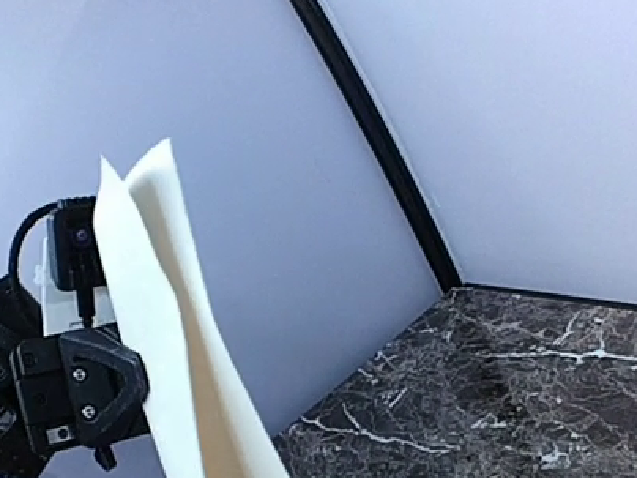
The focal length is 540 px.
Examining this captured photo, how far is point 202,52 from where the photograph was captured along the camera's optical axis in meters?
0.77

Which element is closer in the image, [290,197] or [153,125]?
[153,125]

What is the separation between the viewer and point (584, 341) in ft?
1.98

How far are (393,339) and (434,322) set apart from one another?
0.349 feet

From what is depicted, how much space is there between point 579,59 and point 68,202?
525 millimetres

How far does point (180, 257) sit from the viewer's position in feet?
0.64

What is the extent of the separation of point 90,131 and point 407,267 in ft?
1.85

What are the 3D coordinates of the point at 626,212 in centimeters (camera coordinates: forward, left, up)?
(58.1, -37.1, 3.9)

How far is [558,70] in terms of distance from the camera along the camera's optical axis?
1.840ft

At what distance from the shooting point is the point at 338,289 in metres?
0.87

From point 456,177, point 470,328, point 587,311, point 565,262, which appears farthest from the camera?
point 456,177

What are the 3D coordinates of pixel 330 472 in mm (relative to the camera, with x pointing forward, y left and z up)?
(624, -16, -287)

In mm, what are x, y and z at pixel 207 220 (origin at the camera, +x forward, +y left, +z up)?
(771, 160, 28)

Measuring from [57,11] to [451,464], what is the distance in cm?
77.7

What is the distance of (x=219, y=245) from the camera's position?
2.558ft

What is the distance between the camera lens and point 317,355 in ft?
2.79

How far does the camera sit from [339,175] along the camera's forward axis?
87.4 centimetres

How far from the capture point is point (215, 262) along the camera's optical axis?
0.78 m

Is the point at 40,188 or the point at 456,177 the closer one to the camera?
the point at 40,188

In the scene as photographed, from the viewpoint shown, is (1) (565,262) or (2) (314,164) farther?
(2) (314,164)

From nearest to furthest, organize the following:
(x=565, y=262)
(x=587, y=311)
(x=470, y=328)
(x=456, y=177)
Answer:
(x=587, y=311)
(x=565, y=262)
(x=470, y=328)
(x=456, y=177)

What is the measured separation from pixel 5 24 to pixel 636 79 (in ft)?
2.58

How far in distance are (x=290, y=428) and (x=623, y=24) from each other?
678mm
